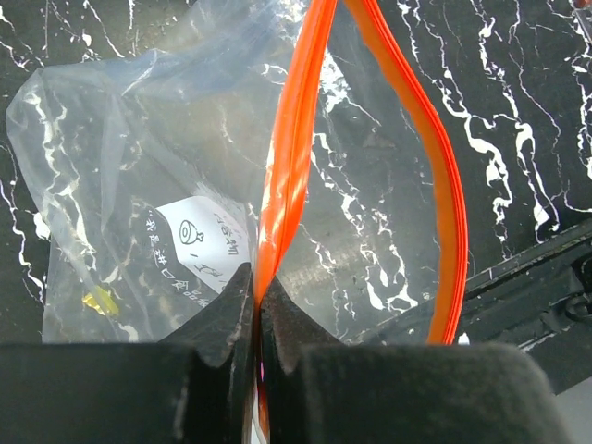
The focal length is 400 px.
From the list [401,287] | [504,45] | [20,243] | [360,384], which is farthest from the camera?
[504,45]

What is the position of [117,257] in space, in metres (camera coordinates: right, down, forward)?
(-0.139, 0.028, 0.298)

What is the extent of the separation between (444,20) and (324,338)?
36.8 centimetres

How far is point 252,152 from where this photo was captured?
32.4cm

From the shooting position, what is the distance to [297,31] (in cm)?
33.1

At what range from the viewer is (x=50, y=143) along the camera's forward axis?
28.8 centimetres

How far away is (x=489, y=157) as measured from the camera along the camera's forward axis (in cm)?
37.5

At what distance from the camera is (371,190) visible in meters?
0.348

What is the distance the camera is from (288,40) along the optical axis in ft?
1.081

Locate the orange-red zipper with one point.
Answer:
[289,177]

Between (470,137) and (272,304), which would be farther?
(470,137)

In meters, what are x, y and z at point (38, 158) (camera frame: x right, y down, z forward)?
(-0.195, -0.048, 0.285)

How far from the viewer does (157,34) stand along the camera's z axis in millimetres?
307

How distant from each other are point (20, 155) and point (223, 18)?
19.1 centimetres

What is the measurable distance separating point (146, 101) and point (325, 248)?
186 millimetres

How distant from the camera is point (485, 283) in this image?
0.373 metres

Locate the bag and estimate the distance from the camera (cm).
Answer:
(137, 157), 30.3 cm

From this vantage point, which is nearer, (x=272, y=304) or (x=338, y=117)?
(x=272, y=304)

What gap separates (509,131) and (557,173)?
0.206 feet
